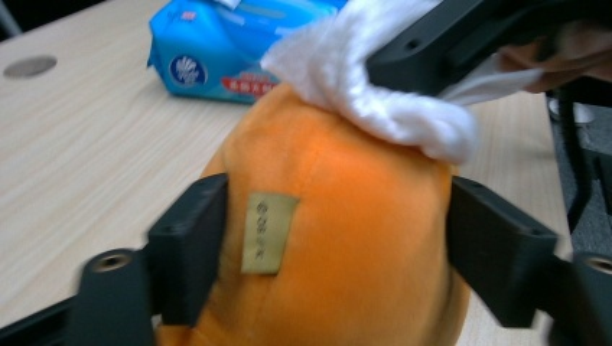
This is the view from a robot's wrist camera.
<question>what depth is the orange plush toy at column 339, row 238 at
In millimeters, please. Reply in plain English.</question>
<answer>The camera sees the orange plush toy at column 339, row 238 at a depth of 83 mm.</answer>
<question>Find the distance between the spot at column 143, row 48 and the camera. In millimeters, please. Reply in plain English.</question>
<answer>The spot at column 143, row 48 sits 369 mm from the camera.</answer>
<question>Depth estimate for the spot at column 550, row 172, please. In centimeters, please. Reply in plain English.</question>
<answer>Seen from the camera, the spot at column 550, row 172 lies at a depth of 24.0 cm.</answer>
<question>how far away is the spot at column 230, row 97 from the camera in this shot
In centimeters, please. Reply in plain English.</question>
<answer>The estimated depth of the spot at column 230, row 97 from the camera is 28.5 cm.</answer>
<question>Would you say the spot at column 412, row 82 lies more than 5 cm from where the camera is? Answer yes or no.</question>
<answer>Yes</answer>
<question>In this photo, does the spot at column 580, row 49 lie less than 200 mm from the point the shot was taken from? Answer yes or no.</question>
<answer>Yes</answer>
